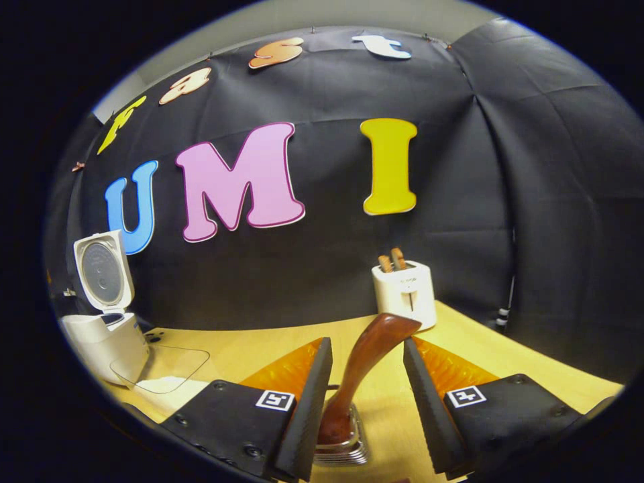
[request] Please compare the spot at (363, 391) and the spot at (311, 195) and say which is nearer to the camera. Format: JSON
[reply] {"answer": "spot at (363, 391)"}
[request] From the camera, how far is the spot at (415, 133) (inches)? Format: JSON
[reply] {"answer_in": 18.7}
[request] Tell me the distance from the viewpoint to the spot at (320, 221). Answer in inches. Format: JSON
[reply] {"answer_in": 21.2}
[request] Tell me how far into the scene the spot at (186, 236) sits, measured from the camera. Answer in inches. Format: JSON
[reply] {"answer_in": 20.8}
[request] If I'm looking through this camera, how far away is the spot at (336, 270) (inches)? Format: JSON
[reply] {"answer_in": 22.4}
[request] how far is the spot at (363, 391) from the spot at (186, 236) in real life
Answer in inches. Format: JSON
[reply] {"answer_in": 23.6}
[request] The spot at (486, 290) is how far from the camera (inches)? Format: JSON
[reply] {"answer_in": 18.8}
